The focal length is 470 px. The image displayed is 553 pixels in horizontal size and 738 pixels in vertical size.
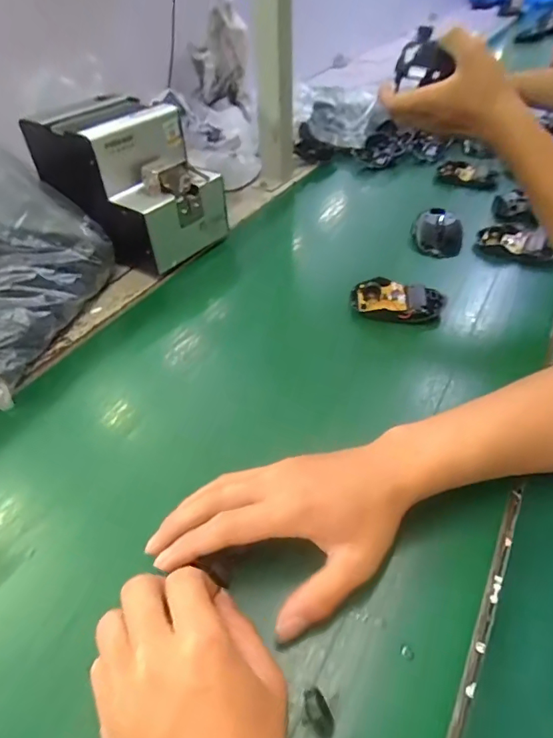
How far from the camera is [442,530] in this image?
33.2 cm

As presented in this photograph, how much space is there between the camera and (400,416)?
19.72 inches

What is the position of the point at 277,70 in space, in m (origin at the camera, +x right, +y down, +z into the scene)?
(0.002, -0.395, 0.626)

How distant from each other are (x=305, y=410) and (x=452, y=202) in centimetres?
47.5

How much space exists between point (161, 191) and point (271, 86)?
0.855 ft

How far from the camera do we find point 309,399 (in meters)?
0.529

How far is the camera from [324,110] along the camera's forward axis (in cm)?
87.2

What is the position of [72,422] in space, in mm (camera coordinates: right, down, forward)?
(-225, 59, 525)

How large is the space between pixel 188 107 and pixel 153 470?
580mm

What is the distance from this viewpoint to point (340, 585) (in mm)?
269

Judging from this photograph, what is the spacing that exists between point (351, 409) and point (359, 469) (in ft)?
0.740

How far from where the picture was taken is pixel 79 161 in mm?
504

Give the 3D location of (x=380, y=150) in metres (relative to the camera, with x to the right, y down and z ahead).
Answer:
(0.180, -0.378, 0.814)

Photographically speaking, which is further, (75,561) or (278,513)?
(75,561)

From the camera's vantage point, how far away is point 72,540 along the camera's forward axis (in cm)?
54.7

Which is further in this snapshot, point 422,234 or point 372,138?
point 372,138

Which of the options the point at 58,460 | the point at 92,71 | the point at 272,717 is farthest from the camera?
the point at 92,71

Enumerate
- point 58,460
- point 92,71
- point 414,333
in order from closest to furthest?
point 414,333, point 58,460, point 92,71

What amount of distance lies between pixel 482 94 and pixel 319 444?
1.462 feet

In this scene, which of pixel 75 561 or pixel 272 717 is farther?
pixel 75 561

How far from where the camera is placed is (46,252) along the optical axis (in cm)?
47.2

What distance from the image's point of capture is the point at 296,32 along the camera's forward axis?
244.0cm

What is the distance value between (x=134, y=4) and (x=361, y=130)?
0.426 m
